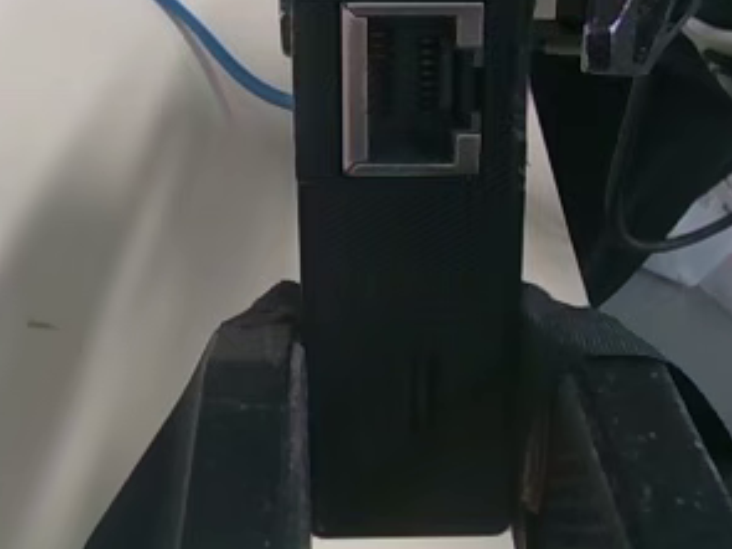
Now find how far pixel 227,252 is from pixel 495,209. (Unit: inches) About 7.5 in, straight-line.
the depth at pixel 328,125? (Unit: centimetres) 8.8 cm, roughly.
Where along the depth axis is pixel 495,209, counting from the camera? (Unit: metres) Approximately 0.090 m.
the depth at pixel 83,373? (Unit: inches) It's about 8.3 in away.
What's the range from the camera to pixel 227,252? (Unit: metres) The depth is 0.274 m.
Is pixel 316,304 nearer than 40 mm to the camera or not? No.
